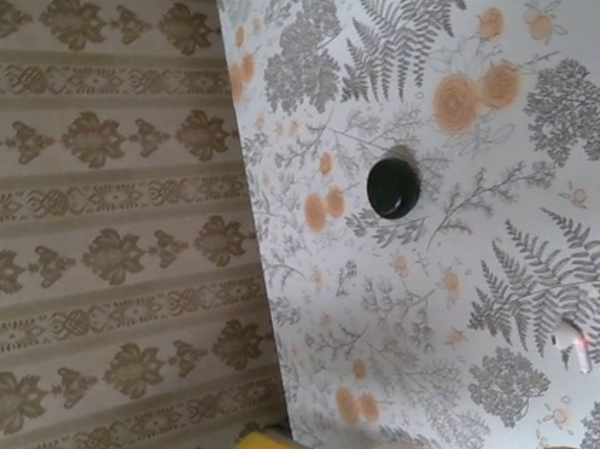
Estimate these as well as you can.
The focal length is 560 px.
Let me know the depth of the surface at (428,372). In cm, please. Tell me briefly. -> Close to 44.8 centimeters.
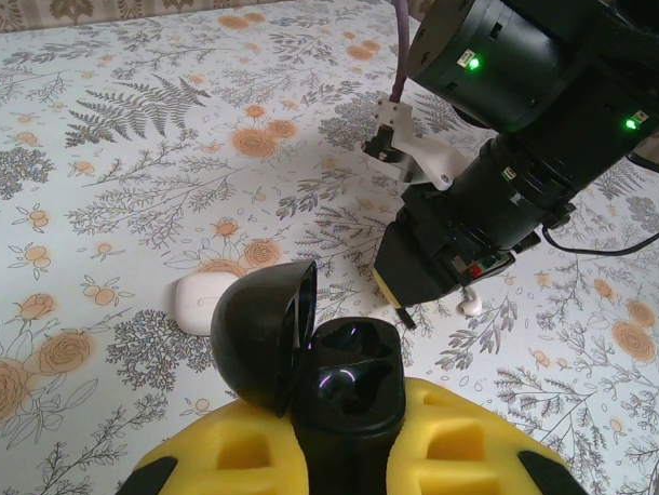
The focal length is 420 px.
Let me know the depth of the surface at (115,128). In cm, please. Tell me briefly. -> Close to 39.7 centimeters.
